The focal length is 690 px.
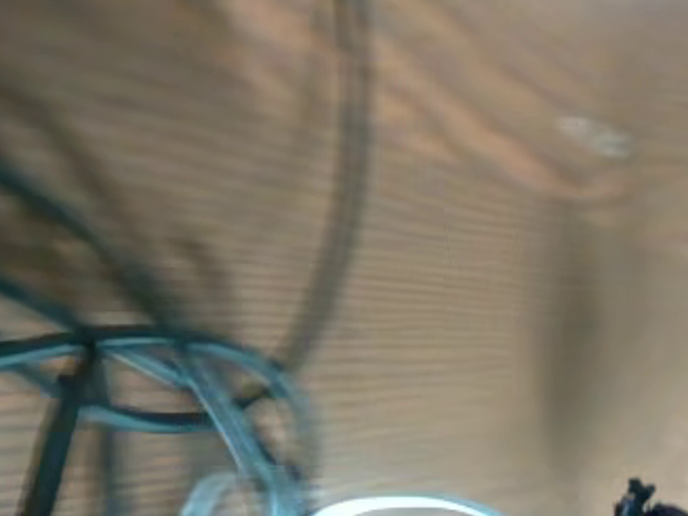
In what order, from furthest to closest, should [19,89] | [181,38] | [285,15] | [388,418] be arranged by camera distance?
[388,418], [285,15], [181,38], [19,89]

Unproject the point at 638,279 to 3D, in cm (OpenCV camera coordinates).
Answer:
(21.7, 1.6, 51.5)

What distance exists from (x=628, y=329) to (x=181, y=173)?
0.42 m

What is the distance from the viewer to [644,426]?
0.59 meters

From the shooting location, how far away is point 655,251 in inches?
21.16

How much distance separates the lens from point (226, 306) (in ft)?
0.66

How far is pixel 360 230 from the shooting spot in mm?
246

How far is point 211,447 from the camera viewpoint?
20.3cm

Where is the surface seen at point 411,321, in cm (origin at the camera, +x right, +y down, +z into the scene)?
(2.7, 2.6, 28.0)

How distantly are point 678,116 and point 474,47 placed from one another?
31.2 cm

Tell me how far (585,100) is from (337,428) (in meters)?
0.24

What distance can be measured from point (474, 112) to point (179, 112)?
0.504 feet

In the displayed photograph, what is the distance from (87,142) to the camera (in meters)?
0.16

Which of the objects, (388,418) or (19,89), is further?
(388,418)

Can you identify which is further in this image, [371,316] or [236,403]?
[371,316]

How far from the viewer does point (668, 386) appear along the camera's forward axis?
637 mm

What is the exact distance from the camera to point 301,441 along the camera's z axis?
236 millimetres

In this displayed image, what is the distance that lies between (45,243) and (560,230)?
0.30 m

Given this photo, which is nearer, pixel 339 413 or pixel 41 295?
pixel 41 295

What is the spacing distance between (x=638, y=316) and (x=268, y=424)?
39.8 centimetres

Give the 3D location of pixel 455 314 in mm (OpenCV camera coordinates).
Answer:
(49, 26, 308)

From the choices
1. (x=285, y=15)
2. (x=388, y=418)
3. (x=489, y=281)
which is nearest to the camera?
(x=285, y=15)

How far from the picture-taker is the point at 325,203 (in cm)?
22.9
